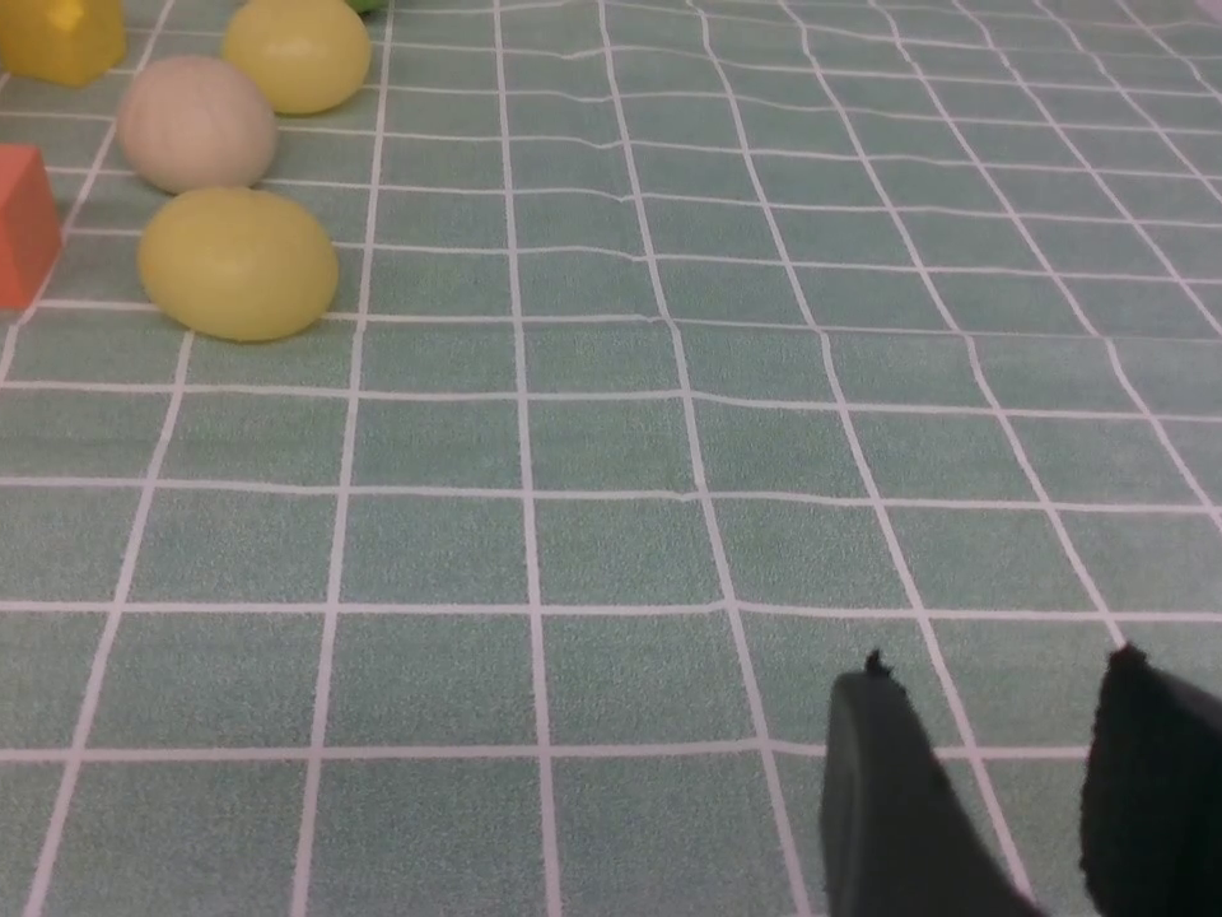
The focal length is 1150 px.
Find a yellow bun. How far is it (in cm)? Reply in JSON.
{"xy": [234, 256], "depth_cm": 32.5}
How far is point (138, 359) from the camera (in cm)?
33.4
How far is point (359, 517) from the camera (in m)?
0.29
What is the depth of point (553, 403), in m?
0.33
